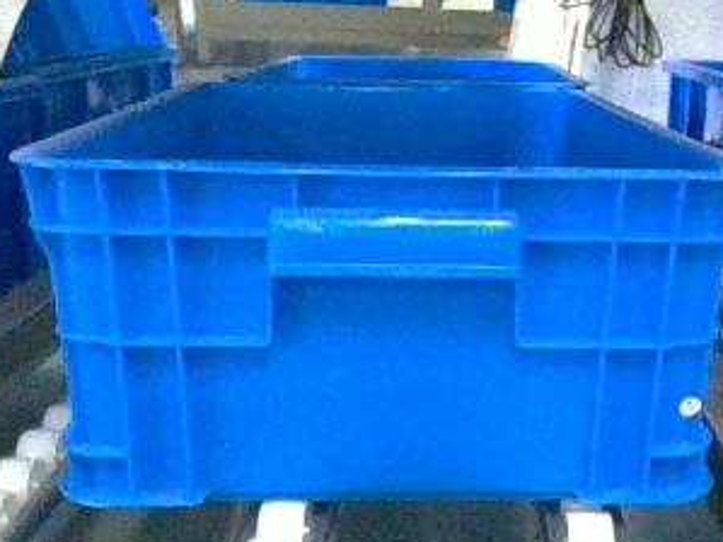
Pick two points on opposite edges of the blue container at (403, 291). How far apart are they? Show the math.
Actual size ≈ 29.0 cm
Edges: (57, 293), (720, 290)
Size in the image = √((720 - 57)² + (293 - 290)²) = 663 px
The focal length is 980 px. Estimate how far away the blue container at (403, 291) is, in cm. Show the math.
Depth = focal length · actual size / size in the image = 980 · 29.0 / 663 = 42.9 cm
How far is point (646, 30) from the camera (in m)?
1.525
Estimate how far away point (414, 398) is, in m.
0.448
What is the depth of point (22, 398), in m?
0.630
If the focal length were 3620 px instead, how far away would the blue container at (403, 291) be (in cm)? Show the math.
Depth = focal length · actual size / size in the image = 3620 · 29.0 / 663 = 158.3 cm
